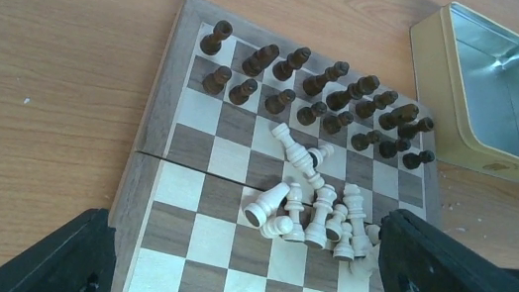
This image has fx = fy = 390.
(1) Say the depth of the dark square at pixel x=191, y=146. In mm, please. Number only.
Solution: 279
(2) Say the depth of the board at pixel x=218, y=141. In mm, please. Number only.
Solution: 290
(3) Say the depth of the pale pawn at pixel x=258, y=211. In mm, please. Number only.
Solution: 266
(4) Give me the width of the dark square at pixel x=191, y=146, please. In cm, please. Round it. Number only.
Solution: 3
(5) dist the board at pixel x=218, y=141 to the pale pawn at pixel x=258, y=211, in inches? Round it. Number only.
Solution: 2
